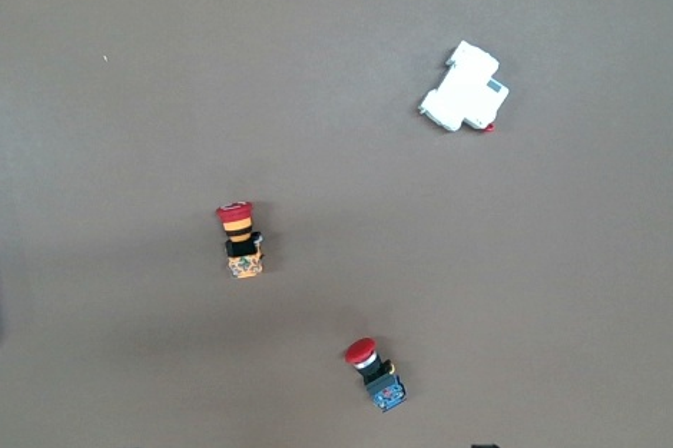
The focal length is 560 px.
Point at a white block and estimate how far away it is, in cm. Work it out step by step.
Pixel: (464, 88)
Edges: (446, 131), (493, 58)
Span in pixels = √((493 - 446)² + (131 - 58)²) = 87 px
Physical span ≈ 8.2 cm
Depth = focal length · physical span / span in pixels = 560 · 8.2 / 87 = 52.8 cm
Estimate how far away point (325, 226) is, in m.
0.603
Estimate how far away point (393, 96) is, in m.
0.573
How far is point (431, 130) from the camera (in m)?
0.579
